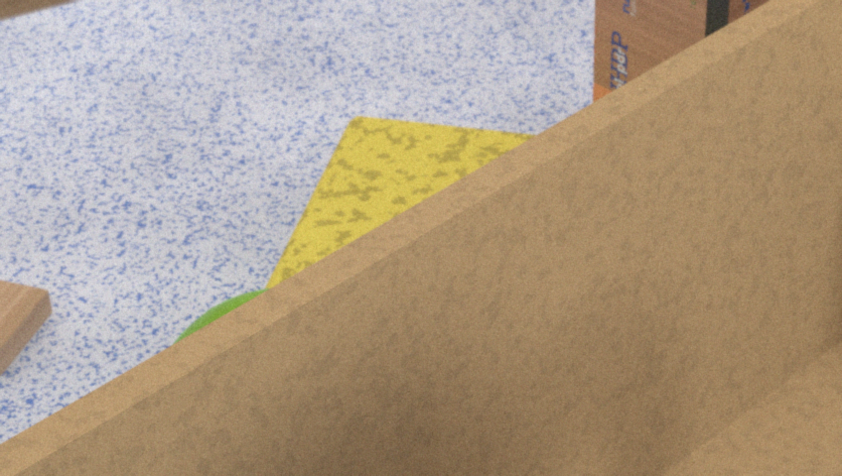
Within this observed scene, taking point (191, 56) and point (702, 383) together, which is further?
point (191, 56)

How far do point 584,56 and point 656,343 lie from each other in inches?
8.64

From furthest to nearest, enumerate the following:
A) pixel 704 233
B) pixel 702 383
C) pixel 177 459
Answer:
pixel 702 383, pixel 704 233, pixel 177 459

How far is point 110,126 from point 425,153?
0.134 metres

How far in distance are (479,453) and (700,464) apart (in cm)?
8.9

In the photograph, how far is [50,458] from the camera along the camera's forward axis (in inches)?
13.24

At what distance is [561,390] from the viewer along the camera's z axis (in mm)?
444

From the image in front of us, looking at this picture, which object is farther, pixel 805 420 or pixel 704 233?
pixel 805 420

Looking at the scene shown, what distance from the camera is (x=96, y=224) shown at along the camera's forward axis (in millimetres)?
597

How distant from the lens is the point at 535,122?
0.634 meters

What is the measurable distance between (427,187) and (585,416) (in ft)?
0.357

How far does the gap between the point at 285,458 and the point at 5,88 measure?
0.316 meters

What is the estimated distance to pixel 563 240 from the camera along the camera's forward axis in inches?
16.50

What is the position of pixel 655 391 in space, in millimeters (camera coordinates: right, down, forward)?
(57, 37, 475)

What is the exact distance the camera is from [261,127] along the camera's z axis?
638 mm

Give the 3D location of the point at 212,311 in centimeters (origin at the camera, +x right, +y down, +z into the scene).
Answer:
(-4.9, 1.7, 46.1)

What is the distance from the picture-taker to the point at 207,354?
356mm

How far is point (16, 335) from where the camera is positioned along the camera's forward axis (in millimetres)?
541

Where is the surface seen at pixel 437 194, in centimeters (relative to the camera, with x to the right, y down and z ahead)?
(0.3, -0.9, 39.4)

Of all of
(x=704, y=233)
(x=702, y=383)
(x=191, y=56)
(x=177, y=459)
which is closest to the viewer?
(x=177, y=459)

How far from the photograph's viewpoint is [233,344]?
35.8 centimetres

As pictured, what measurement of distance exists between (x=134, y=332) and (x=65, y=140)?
0.106m
